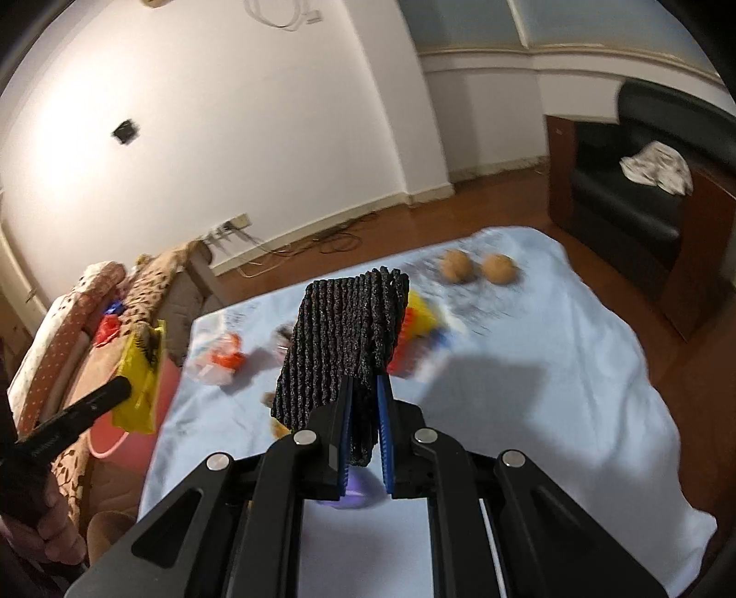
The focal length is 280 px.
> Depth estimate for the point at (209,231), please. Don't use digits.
One hundred sixty-two centimetres
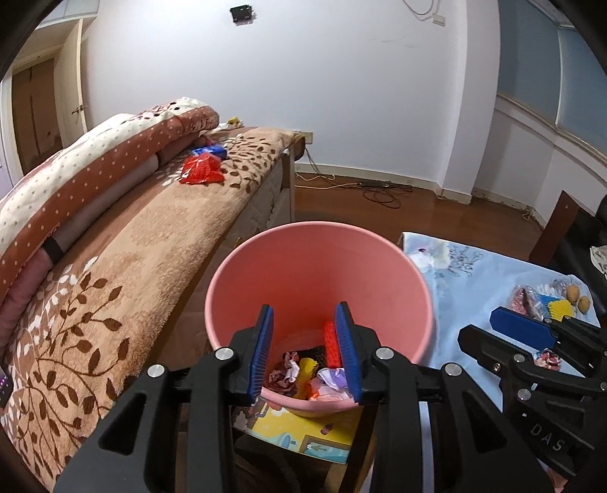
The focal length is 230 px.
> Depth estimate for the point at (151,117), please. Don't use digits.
Forty-one centimetres
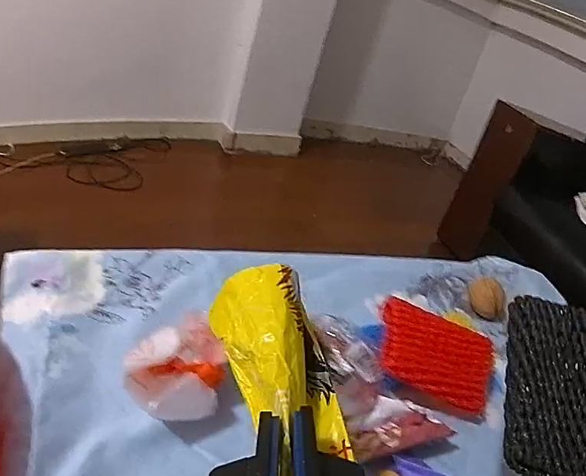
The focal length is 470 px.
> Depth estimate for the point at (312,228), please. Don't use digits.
One hundred fifty-one centimetres
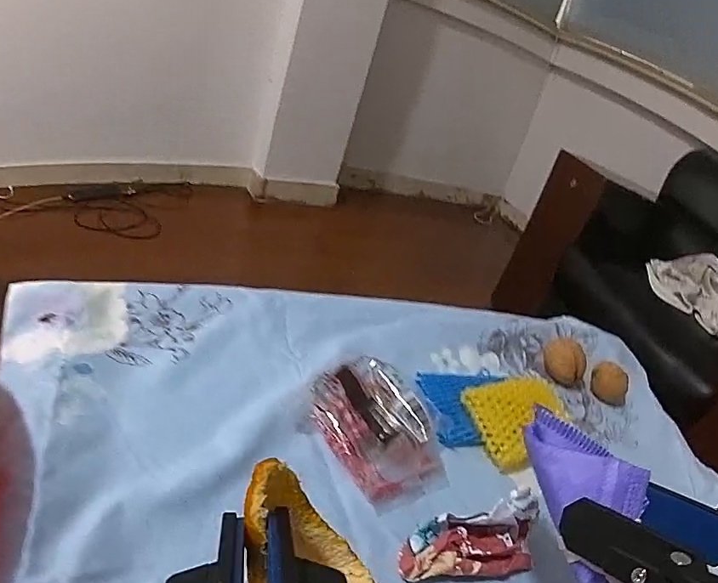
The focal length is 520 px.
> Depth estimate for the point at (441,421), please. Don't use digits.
Thirty-one centimetres
